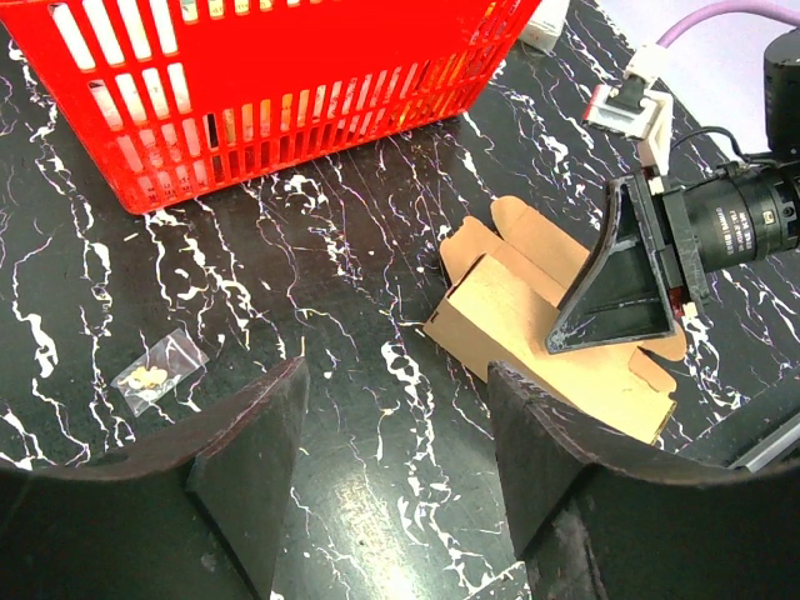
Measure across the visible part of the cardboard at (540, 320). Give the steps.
Actual size ≈ 24.0 cm
Edge pixels: (442, 243), (668, 419)
Size in pixels = √((668 - 442)² + (419 - 243)²) = 286 px
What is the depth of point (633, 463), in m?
0.070
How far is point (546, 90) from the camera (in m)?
0.628
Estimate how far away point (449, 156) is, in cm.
53.6
